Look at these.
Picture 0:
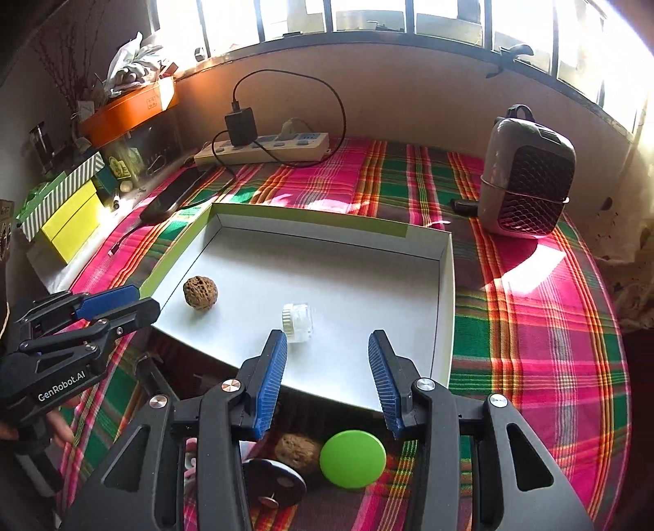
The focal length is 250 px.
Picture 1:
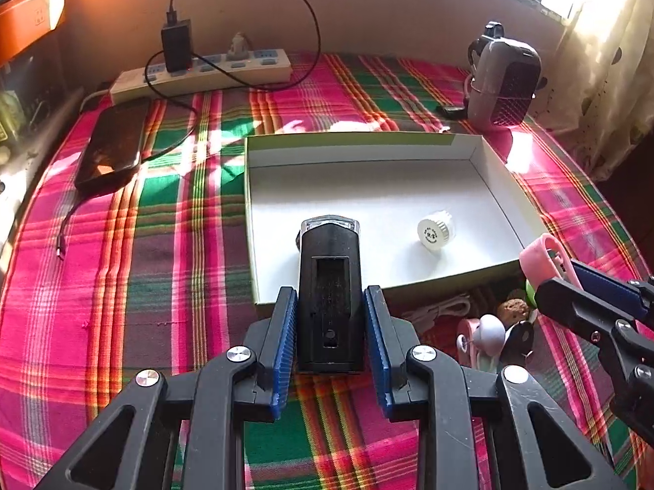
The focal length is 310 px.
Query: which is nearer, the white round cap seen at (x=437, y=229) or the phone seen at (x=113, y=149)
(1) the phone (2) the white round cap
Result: 2
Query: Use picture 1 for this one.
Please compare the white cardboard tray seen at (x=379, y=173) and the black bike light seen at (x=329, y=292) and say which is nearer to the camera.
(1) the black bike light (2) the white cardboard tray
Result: 1
